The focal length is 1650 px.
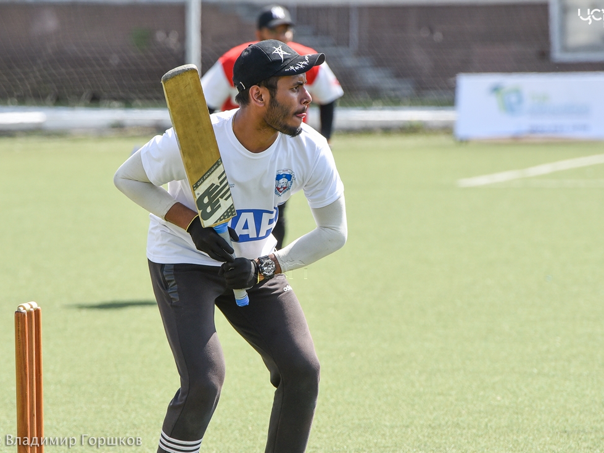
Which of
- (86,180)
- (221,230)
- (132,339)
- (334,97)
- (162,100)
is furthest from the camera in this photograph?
(162,100)

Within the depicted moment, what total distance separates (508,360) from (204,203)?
4551 mm

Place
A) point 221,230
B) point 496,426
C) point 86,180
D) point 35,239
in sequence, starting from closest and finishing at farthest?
point 221,230, point 496,426, point 35,239, point 86,180

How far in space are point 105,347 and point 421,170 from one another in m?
17.4

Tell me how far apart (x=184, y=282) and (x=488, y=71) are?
143 feet

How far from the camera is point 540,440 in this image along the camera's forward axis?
26.9ft

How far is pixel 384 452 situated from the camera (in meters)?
7.98

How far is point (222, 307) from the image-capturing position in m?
7.18

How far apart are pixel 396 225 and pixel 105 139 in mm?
18405

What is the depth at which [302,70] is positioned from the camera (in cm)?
654

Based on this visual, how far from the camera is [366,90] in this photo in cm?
4758

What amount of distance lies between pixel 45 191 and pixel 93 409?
50.7 feet

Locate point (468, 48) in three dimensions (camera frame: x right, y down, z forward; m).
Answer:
(5.03, -5.37, 49.98)

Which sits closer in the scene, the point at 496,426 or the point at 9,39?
the point at 496,426

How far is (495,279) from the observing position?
14718 mm

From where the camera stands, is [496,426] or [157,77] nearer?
[496,426]

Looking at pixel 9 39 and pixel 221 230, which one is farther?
pixel 9 39

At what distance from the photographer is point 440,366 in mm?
10367

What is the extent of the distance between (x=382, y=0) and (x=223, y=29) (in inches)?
307

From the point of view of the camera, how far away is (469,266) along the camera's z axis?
15.7 meters

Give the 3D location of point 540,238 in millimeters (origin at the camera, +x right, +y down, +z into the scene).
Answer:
(2591, 131, 17975)

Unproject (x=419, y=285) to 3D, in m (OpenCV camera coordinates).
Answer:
(1.02, 0.51, 14.34)

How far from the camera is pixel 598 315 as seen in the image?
12.5m
